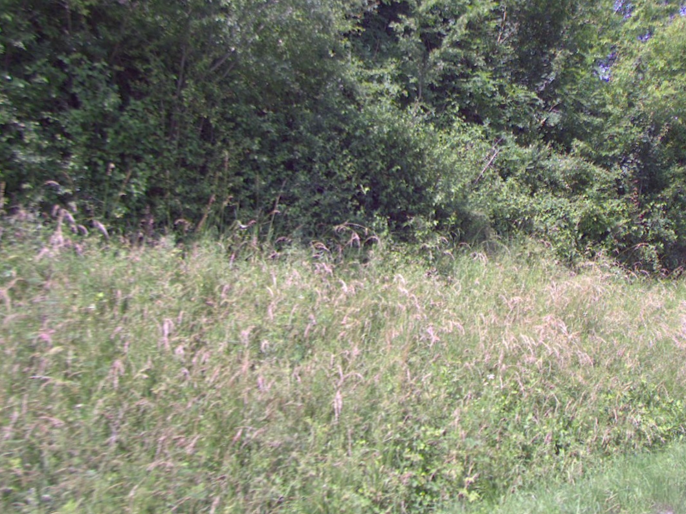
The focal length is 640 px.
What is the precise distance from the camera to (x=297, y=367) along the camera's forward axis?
16.7ft

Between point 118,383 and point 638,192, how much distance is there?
9.89 m

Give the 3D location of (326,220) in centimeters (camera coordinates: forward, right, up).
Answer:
(797, -19, 43)

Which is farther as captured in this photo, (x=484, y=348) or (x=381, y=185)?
(x=381, y=185)

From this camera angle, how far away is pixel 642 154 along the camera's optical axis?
11759mm

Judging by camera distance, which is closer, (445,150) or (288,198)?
(288,198)

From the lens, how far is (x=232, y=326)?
5.48 metres

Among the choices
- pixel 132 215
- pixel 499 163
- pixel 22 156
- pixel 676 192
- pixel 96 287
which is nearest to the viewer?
pixel 96 287

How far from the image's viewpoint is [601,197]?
1151 centimetres

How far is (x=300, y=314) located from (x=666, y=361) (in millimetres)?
5475

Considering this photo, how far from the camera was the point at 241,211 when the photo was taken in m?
7.25

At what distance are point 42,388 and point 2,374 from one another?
0.86 ft

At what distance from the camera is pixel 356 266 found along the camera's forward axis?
7223mm

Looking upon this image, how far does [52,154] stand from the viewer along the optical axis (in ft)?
20.5

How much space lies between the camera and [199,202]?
7076mm

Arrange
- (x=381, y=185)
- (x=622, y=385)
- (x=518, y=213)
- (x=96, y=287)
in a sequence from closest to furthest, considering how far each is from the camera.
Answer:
(x=96, y=287) < (x=622, y=385) < (x=381, y=185) < (x=518, y=213)

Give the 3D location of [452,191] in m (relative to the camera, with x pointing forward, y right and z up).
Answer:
(8.81, 1.52, 0.88)

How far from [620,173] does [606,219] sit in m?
1.09

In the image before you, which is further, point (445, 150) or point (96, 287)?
point (445, 150)

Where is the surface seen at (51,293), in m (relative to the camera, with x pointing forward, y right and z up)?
(4.83, -2.11, -0.26)

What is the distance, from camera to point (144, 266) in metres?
5.60

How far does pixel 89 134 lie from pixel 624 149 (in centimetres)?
962

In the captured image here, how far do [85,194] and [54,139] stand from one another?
1.98ft
